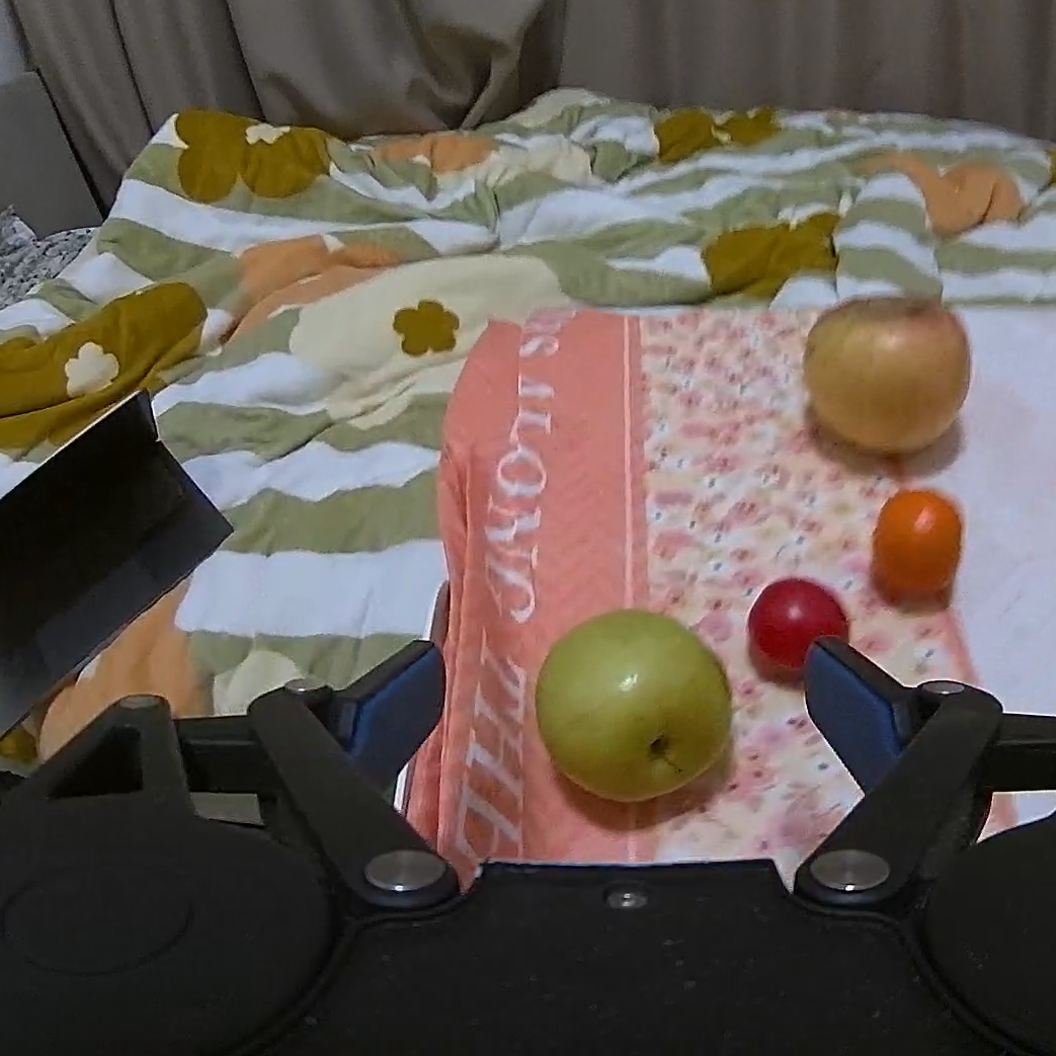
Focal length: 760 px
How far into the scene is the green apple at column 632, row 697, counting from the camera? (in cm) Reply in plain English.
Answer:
Looks like 18.9 cm.
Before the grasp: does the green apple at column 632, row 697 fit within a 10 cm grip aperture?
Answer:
yes
